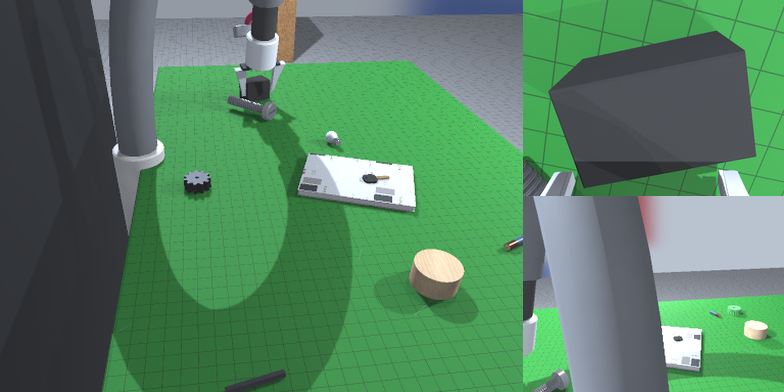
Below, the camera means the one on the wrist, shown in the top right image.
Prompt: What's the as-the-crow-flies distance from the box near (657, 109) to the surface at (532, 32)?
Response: Around 0.073 m.

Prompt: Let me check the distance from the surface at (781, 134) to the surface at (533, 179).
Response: Around 0.120 m, point to point.

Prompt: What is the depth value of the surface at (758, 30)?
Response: It's roughly 0.125 m from the lens.

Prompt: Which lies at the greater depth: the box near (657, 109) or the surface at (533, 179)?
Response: That's the surface at (533, 179).

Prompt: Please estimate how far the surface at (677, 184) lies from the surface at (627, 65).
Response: Just about 0.083 m.

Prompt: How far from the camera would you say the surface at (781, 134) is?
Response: Looks like 0.143 m.

